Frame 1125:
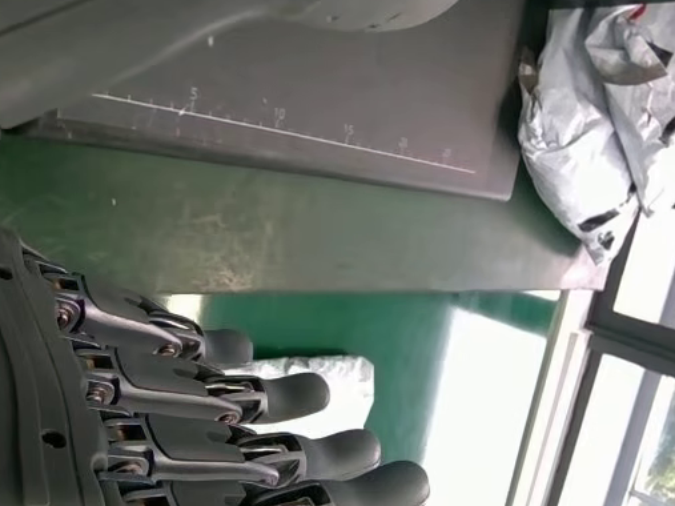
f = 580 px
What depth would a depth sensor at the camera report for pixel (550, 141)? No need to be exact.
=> 401 mm.
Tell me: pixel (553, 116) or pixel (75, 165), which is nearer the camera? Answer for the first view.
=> Pixel (75, 165).
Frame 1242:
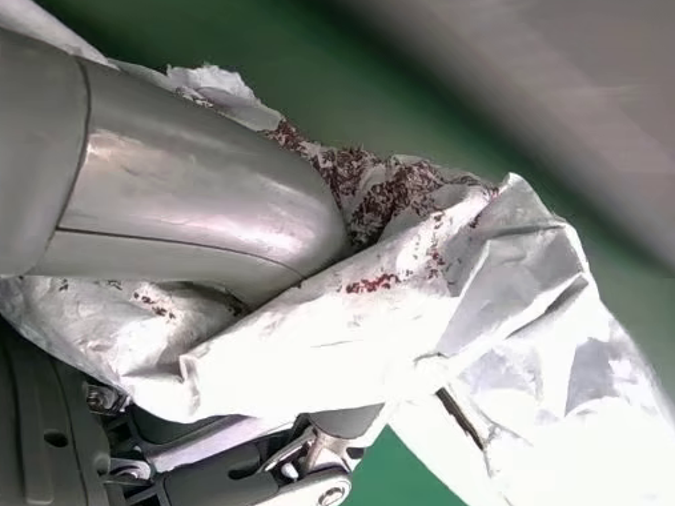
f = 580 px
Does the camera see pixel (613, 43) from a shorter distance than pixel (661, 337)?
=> Yes.
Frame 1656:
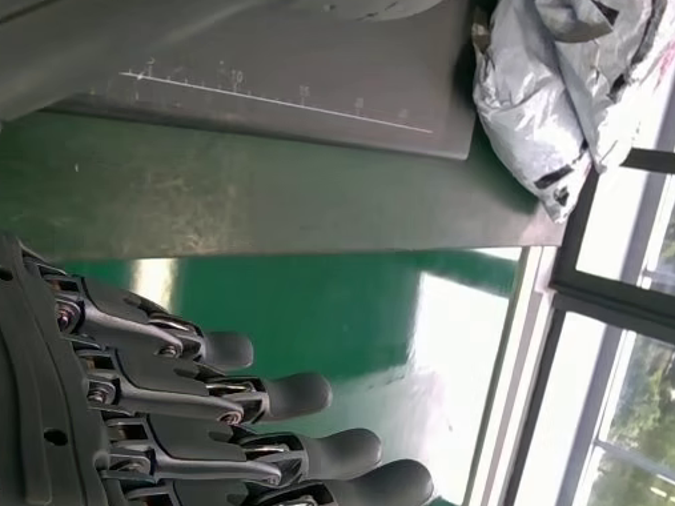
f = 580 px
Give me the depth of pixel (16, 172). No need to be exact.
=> 229 mm.
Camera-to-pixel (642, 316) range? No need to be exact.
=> 2173 mm.
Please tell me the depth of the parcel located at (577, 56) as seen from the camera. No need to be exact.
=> 403 mm.
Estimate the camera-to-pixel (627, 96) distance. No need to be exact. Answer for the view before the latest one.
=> 187 mm.
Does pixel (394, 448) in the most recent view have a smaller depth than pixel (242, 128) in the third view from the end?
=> No.
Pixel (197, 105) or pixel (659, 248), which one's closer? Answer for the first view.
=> Pixel (197, 105).
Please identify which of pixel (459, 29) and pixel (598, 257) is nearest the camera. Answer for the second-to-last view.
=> Pixel (459, 29).
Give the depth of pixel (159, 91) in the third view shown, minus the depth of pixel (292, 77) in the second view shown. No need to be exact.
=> 78 mm.
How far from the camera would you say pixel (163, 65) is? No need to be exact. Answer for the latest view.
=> 240 mm.
